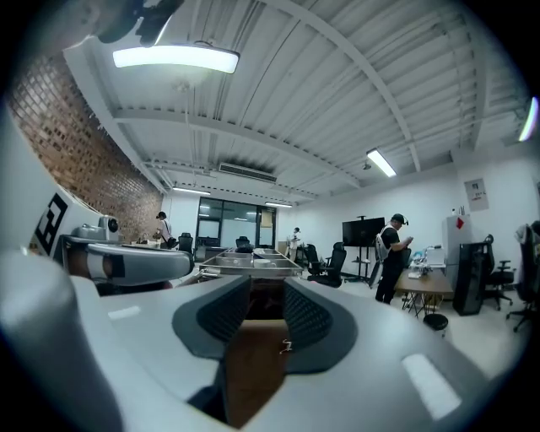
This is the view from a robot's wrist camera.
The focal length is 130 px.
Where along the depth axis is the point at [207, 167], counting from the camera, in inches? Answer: 113.6 inches
